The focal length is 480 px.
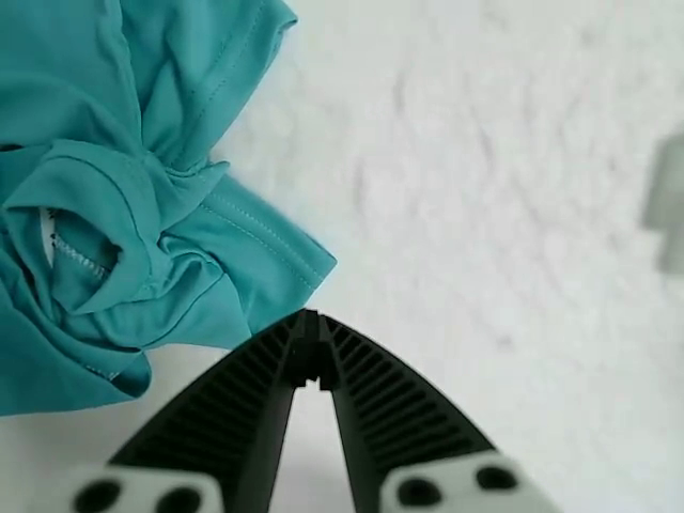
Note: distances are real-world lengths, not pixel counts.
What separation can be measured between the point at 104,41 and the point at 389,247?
0.454 feet

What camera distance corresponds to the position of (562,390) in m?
0.228

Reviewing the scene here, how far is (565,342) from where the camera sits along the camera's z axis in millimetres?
222

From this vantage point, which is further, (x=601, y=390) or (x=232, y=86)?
(x=601, y=390)

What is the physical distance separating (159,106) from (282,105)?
47mm

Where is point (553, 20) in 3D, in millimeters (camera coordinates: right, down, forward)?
(82, -92, 188)

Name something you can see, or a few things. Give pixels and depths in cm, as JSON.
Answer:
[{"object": "teal shirt", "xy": [119, 204], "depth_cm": 16.4}]

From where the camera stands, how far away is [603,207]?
206 millimetres

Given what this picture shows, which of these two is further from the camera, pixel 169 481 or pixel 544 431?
pixel 544 431

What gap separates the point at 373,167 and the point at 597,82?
0.095m

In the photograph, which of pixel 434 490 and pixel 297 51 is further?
pixel 297 51

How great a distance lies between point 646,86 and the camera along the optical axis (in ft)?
0.632

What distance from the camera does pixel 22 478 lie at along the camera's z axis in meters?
0.249

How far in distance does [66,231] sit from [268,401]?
0.126 metres

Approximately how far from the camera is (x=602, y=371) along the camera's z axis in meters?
0.225

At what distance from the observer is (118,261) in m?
0.169

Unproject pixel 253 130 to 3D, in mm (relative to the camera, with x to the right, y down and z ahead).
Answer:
(-36, -53, 201)

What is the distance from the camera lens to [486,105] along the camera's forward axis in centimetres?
19.6
